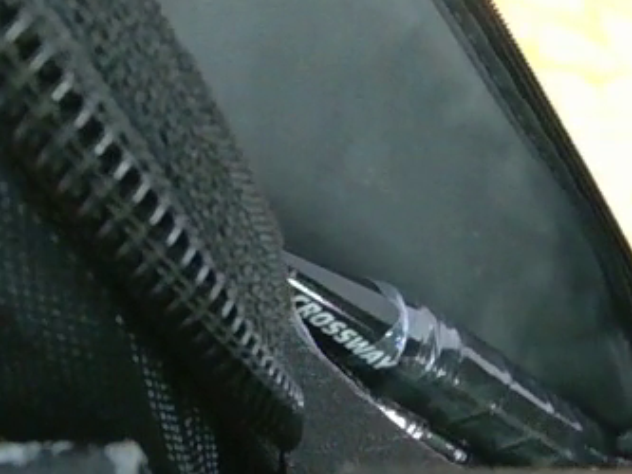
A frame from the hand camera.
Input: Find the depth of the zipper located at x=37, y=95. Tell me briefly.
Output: Seen from the camera, the zipper located at x=37, y=95 lies at a depth of 51 mm.
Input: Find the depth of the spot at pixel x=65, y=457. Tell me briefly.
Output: Seen from the camera, the spot at pixel x=65, y=457 lies at a depth of 34 mm.
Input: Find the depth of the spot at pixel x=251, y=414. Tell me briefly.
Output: Seen from the camera, the spot at pixel x=251, y=414 lies at a depth of 79 mm.
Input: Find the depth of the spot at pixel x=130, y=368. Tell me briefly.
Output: Seen from the camera, the spot at pixel x=130, y=368 lies at a depth of 69 mm.
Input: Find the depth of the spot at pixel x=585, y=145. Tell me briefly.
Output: Seen from the camera, the spot at pixel x=585, y=145 lies at a depth of 424 mm.
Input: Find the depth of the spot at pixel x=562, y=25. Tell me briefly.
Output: Seen from the camera, the spot at pixel x=562, y=25 lies at a depth of 430 mm.
